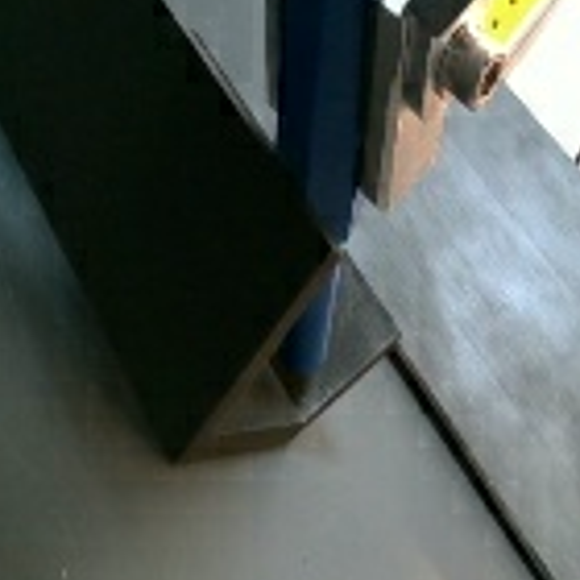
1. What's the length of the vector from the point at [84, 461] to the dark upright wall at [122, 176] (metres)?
0.054
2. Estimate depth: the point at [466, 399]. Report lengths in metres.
0.351
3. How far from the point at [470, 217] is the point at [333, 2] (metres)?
0.314
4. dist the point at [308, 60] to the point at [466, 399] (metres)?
0.259
